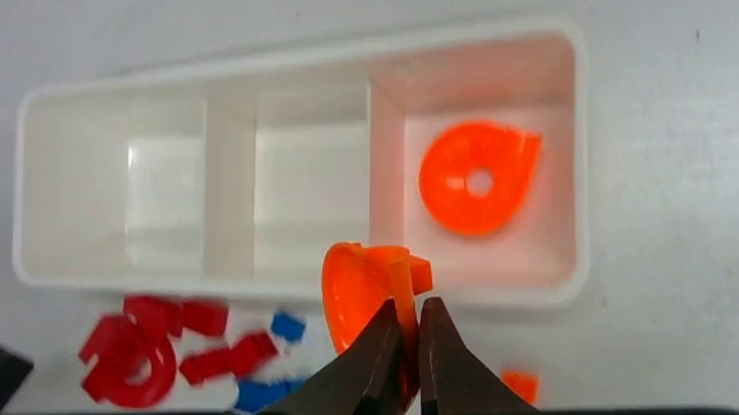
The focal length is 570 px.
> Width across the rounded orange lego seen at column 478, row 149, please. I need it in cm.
Best guess: 4.7 cm.
